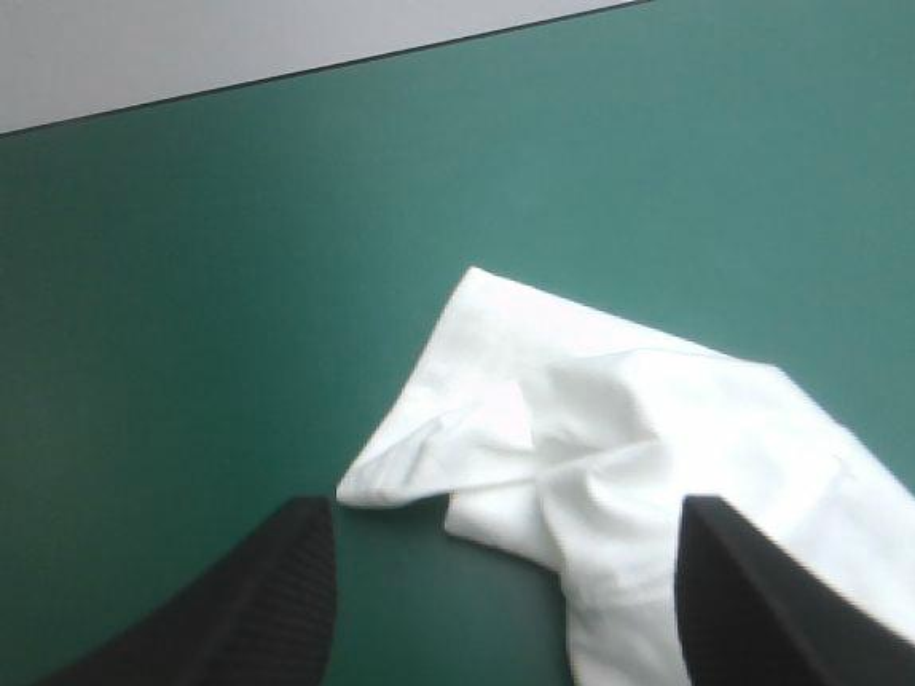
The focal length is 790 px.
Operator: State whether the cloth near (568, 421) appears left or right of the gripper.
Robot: right
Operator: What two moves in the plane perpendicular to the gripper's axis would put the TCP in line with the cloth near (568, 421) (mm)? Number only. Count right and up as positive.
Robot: [20, -38]
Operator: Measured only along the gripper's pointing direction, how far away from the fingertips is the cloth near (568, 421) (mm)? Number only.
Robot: 121
